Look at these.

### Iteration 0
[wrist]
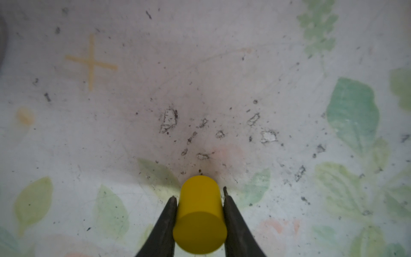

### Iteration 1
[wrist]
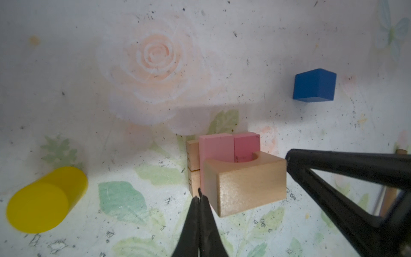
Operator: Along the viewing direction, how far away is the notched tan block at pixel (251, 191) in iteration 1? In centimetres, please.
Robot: approximately 10.1 cm
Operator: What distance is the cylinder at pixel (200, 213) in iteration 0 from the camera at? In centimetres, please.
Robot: approximately 7.7 cm
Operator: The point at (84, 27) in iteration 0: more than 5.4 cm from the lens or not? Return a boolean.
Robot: true
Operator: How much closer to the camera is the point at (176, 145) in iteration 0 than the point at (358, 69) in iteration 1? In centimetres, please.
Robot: 12.4 cm
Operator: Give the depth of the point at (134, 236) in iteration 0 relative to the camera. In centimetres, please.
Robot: approximately 12.3 cm
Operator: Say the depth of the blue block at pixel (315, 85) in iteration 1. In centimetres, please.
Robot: approximately 16.2 cm
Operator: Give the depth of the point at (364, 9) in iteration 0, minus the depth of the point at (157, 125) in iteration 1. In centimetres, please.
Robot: -5.5 cm
